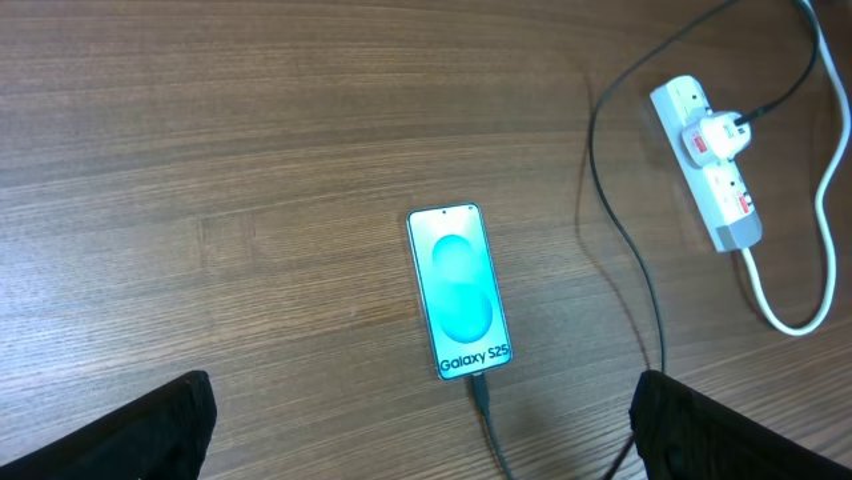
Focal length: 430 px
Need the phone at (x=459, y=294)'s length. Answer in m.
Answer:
0.144 m
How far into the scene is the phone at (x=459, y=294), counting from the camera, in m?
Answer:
0.377 m
